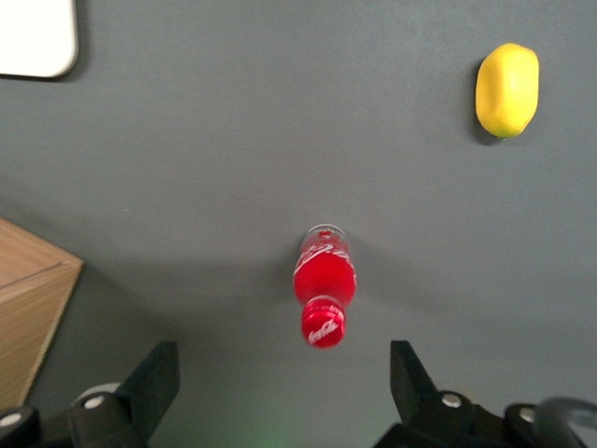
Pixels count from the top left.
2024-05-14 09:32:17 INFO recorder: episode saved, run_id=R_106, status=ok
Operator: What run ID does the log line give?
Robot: The run ID in the log line is R_106.
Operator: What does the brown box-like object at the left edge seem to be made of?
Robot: It seems to be made of wood, or something with a wood-grain finish.
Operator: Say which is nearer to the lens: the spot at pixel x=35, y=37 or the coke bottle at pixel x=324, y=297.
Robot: coke bottle
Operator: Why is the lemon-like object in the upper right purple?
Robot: It's yellow, not purple.
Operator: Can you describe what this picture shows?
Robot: A gray surface holds a small red soda bottle and a yellow lemon-like object, with part of a wooden box at the left, a white object in the top left corner, and black gripper fingers along the bottom edge.
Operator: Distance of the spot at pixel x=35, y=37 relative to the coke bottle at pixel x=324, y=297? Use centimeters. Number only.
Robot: 39.3
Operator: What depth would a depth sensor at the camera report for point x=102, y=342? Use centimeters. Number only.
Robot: 43.0
